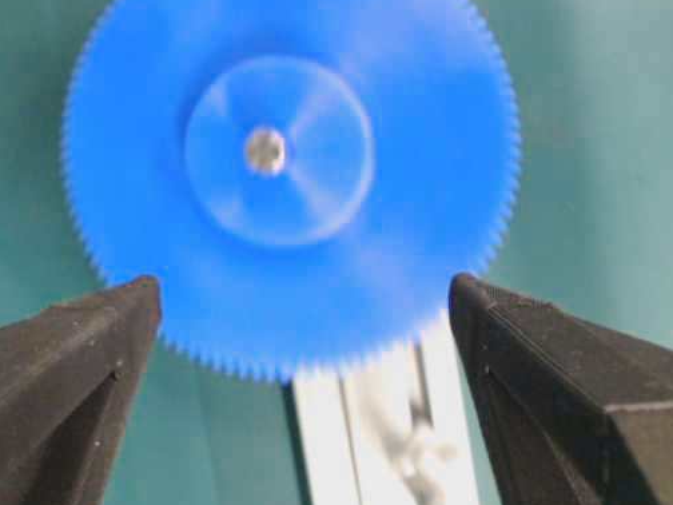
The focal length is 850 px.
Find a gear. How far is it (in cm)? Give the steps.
Pixel: (293, 139)
Edge pixels: (64, 162), (517, 162)
Size in pixels = 517 - 64 = 453 px
Real size: about 15.3 cm
Depth = focal length * real size / size in pixels = 850 * 15.3 / 453 = 28.7 cm
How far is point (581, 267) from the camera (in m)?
0.325
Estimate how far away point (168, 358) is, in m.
0.352
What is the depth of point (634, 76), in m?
0.316
